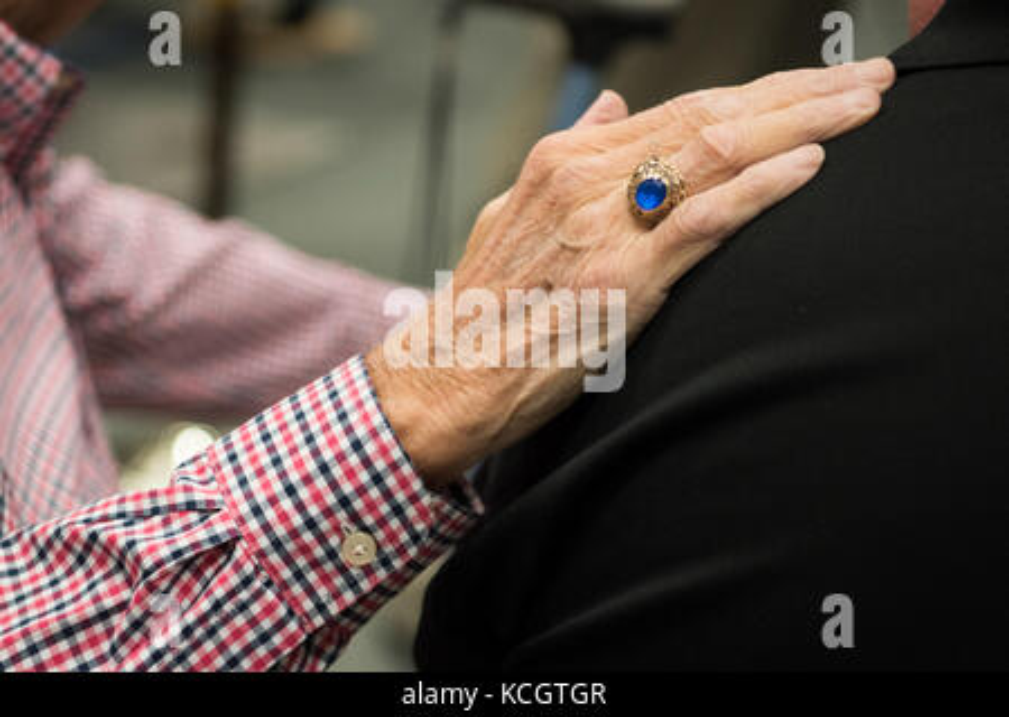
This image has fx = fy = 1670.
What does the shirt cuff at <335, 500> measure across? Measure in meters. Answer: about 0.077 meters
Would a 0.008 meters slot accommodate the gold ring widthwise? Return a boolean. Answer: false
